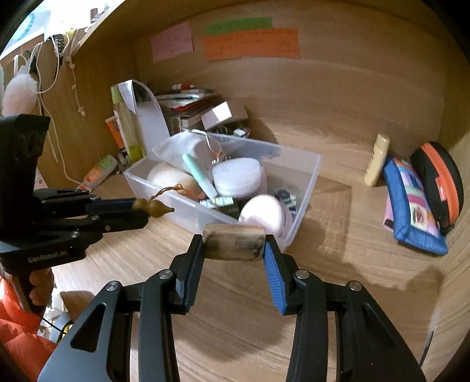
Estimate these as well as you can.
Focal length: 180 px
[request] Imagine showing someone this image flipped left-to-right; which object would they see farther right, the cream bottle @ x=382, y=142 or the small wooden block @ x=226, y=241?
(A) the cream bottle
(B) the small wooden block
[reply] B
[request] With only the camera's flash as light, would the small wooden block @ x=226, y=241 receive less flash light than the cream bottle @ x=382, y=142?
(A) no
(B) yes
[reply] A
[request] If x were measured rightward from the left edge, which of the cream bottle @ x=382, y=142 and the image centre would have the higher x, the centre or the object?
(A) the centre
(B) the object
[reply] B
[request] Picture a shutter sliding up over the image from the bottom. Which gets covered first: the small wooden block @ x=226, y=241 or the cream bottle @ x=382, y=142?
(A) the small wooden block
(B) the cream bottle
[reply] A
